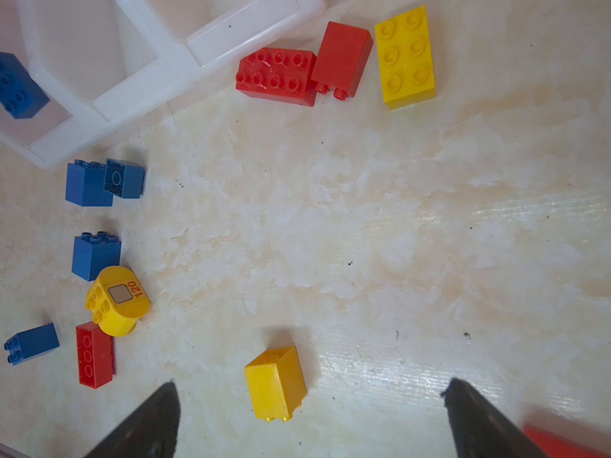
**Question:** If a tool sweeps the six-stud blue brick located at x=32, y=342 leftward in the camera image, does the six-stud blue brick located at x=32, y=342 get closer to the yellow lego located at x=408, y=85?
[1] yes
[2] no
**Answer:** [2]

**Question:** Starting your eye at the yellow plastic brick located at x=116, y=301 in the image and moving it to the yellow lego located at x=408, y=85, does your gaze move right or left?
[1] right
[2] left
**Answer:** [1]

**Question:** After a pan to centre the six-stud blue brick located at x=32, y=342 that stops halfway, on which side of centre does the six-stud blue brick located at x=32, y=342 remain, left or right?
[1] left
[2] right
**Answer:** [1]

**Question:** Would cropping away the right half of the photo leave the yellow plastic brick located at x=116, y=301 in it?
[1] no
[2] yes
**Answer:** [2]

